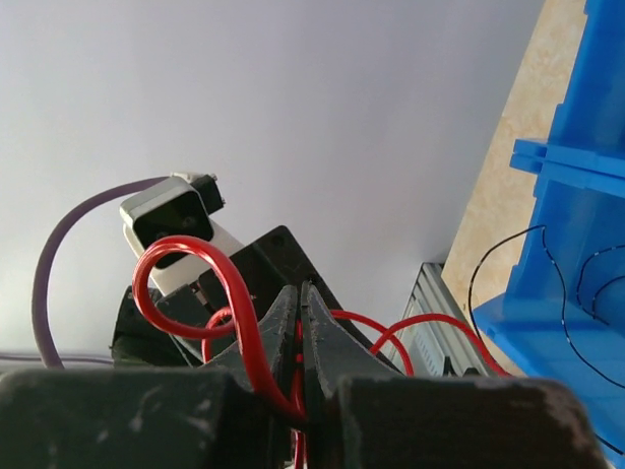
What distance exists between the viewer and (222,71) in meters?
0.49

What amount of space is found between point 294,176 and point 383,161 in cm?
13.2

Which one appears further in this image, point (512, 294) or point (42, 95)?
point (42, 95)

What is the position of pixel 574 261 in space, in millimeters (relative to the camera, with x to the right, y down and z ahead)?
(247, 25, 372)

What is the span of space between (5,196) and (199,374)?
0.67 m

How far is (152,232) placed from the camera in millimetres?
224

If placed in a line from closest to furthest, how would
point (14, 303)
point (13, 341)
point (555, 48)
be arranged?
point (555, 48)
point (14, 303)
point (13, 341)

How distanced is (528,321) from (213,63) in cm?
44.2

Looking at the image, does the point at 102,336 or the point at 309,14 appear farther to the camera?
the point at 102,336

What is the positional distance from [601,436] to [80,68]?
59.5 cm

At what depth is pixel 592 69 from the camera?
31.9 cm

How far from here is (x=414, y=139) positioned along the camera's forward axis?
1.860 feet

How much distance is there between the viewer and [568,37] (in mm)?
402

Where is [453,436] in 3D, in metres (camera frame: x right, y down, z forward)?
(0.011, 0.016, 0.031)

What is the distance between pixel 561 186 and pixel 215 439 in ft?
1.30

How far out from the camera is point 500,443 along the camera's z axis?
3.0cm

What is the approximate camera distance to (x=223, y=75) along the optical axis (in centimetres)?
49.2

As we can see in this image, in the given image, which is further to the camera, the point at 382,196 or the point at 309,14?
the point at 382,196

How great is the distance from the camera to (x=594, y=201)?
0.35 meters

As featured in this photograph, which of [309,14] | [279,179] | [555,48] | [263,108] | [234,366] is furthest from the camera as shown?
[279,179]

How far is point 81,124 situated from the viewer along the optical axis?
0.51 m

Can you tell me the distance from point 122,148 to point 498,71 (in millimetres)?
509

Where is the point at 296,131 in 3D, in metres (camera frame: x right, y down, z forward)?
(-0.022, -0.140, 0.543)
